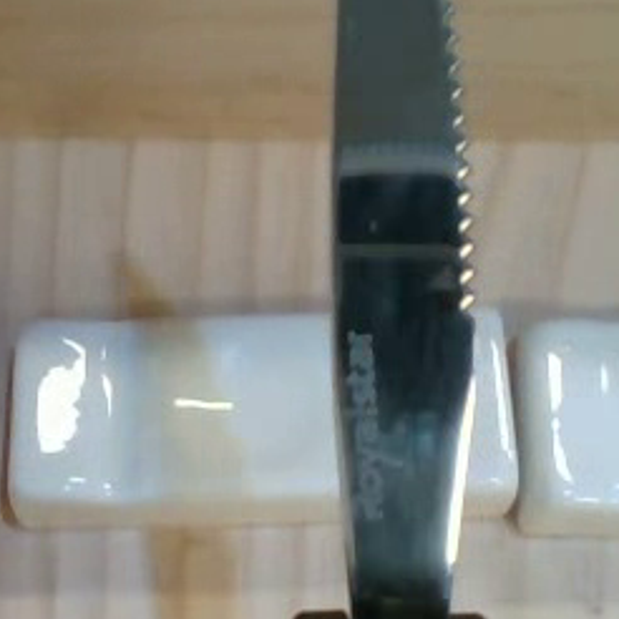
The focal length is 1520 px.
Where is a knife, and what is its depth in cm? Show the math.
Pixel: (403, 325)
Edges: (335, 327), (470, 325)
Size in pixels = sqrt((470 - 335)^2 + (327 - 325)^2) = 135 px
True size ≈ 1.5 cm
Distance = focal length * true size / size in pixels = 1520 * 1.5 / 135 = 16.9 cm
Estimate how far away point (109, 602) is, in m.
0.344
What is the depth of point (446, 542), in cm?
17.1
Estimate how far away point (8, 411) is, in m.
0.344
